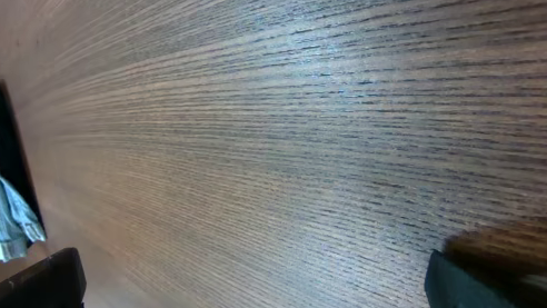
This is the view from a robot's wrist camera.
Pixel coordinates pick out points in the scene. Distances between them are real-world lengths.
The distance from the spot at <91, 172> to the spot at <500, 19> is 0.30 m.
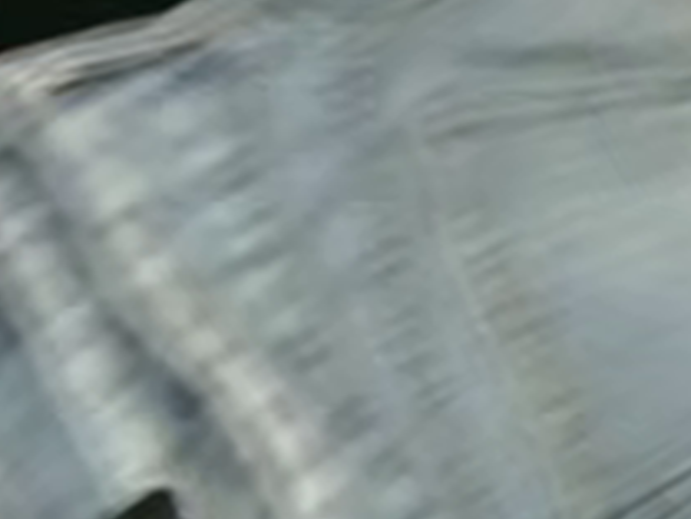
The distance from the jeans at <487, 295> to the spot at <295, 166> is 0.06 m.
